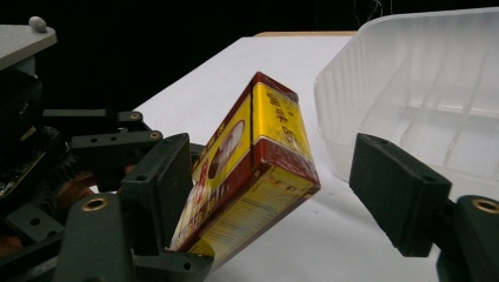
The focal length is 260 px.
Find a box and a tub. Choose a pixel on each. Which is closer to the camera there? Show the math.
Box: at (253, 170), depth: about 7.9 cm
Tub: at (425, 76), depth: about 24.3 cm
Compare the depths: 7.9 < 24.3
Closer to the camera: box
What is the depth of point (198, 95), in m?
0.44
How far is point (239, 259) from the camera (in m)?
0.20
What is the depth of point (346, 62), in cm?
22.2
